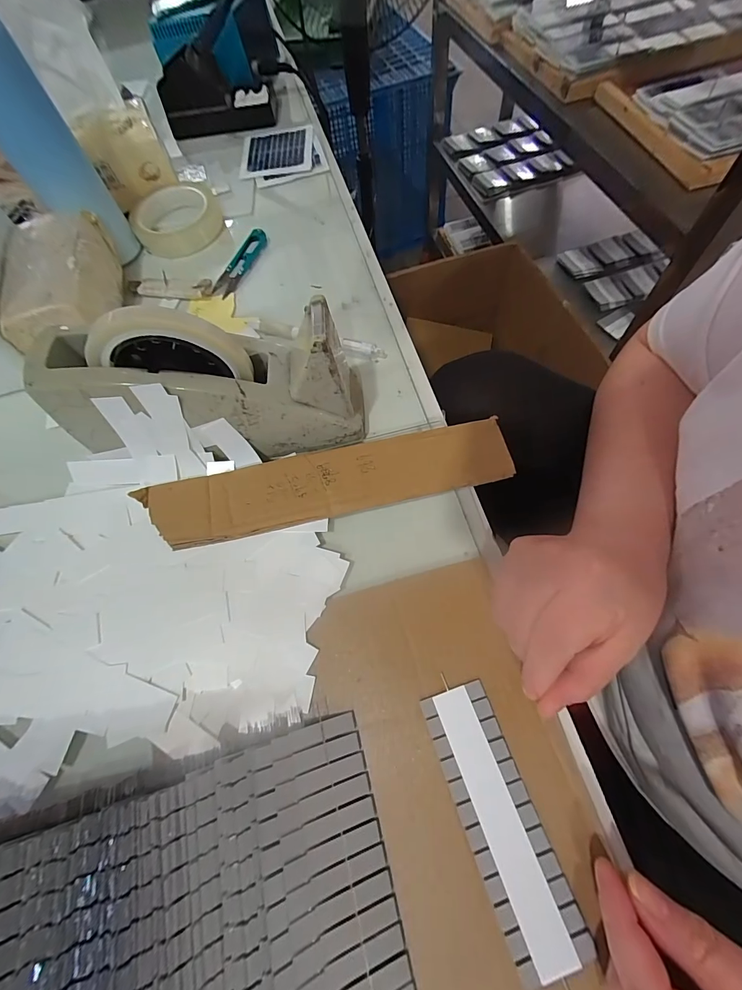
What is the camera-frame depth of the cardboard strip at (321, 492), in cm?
28.5
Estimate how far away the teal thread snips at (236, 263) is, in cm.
42.2
